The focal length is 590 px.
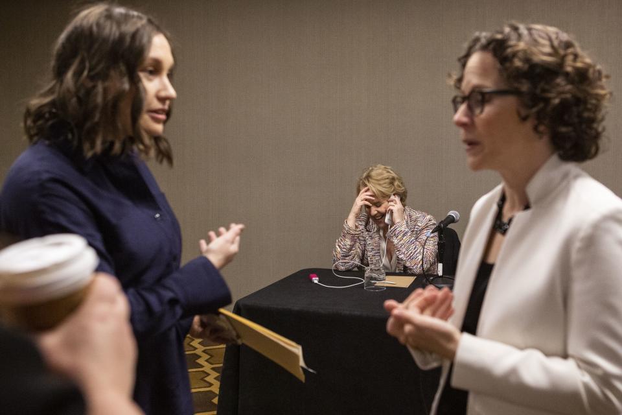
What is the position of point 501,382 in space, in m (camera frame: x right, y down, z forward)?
(0.40, 0.37, 1.25)

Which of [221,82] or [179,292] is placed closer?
[179,292]

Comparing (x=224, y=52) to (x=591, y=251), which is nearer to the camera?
(x=591, y=251)

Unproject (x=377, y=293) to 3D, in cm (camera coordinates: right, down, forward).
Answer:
(37, 47, 322)

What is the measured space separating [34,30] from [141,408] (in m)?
5.74

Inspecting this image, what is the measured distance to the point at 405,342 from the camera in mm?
1412

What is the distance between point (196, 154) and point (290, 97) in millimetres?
1121

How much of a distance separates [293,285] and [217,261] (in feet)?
6.60

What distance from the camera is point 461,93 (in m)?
1.48

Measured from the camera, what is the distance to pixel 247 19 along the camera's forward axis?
5.69 m

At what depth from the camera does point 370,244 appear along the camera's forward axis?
13.8ft

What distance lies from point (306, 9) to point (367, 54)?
742 millimetres

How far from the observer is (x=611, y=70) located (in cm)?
486

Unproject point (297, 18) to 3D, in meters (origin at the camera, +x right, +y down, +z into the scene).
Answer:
(-0.13, -1.79, 5.55)

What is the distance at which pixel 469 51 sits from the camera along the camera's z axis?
1490mm

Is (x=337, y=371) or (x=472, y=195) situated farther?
(x=472, y=195)

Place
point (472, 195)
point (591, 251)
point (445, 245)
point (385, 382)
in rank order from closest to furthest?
point (591, 251)
point (385, 382)
point (445, 245)
point (472, 195)

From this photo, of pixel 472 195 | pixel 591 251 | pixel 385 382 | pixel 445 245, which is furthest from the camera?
pixel 472 195

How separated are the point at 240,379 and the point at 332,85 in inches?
129

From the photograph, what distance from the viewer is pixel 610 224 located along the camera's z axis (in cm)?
119

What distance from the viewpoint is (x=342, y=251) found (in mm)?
4129

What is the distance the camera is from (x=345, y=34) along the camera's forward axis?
5453mm

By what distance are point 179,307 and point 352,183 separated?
167 inches
